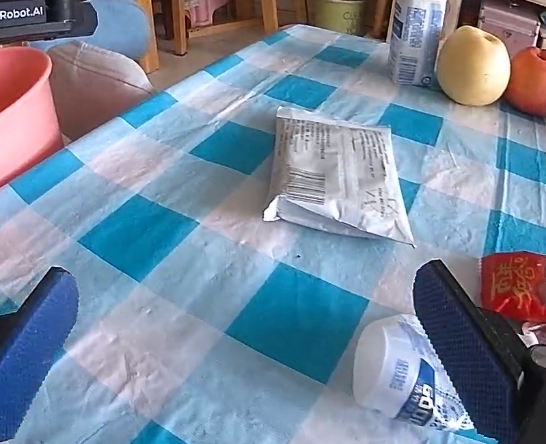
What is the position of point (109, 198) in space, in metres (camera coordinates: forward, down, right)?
(0.269, -0.014, -0.110)

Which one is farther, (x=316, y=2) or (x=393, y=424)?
(x=316, y=2)

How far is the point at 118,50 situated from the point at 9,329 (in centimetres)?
70.1

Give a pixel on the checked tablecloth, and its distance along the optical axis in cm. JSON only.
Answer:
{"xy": [142, 232], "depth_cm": 24.9}

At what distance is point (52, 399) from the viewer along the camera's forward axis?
16.5 centimetres

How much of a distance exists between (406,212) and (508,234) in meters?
0.076

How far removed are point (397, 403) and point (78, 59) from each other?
0.471 metres

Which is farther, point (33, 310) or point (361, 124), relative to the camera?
point (361, 124)

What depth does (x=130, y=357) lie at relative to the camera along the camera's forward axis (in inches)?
7.41

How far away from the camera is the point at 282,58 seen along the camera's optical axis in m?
0.447

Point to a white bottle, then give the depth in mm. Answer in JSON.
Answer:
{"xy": [415, 27], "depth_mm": 365}

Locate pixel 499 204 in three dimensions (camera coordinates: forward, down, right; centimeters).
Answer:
(27.7, -0.7, 16.6)

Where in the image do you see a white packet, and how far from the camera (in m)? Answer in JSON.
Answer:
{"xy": [337, 174], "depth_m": 0.265}

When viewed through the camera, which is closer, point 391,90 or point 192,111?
point 192,111

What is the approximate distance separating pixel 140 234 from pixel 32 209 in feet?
0.279

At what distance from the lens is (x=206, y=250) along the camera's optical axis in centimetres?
24.1

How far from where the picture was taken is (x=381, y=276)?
0.231 m

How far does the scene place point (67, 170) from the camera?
0.932 feet

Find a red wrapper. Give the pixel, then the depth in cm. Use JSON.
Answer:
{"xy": [538, 293], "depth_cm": 19.1}

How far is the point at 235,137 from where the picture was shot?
328 mm

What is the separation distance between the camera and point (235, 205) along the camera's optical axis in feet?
0.886
